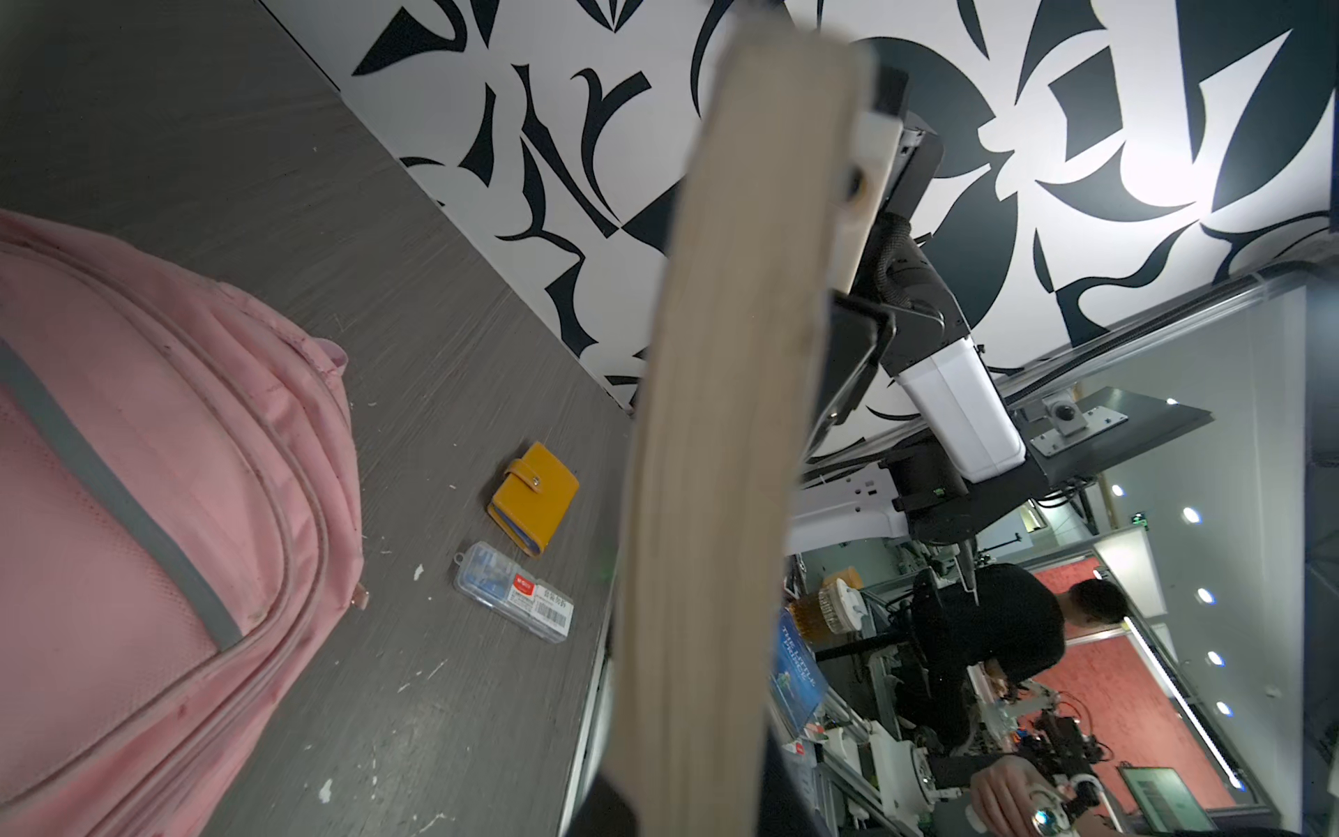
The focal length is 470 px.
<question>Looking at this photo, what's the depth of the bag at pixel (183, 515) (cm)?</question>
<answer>23.3 centimetres</answer>
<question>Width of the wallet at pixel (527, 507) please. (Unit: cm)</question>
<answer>7.6 centimetres</answer>
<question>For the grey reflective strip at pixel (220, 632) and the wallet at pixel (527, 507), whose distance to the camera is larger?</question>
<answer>The wallet</answer>
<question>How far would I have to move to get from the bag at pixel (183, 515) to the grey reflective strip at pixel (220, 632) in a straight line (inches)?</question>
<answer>2.3 inches</answer>
